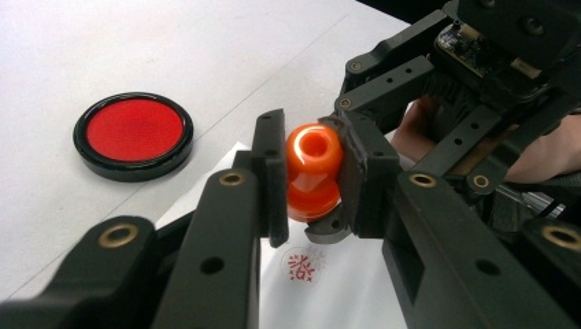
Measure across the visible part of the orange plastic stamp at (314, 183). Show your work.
Physical size: about 3.6 cm
Edge pixels: (314, 124), (314, 220)
Size in pixels = 220 - 124 = 96 px
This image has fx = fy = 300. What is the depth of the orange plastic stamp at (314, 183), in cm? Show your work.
Depth = focal length * physical size / size in pixels = 300 * 3.6 / 96 = 11.2 cm
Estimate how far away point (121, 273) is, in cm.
5.1
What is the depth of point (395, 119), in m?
0.162
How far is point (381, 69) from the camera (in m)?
0.143
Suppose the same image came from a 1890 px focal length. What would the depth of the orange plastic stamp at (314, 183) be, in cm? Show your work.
Depth = focal length * physical size / size in pixels = 1890 * 3.6 / 96 = 70.9 cm
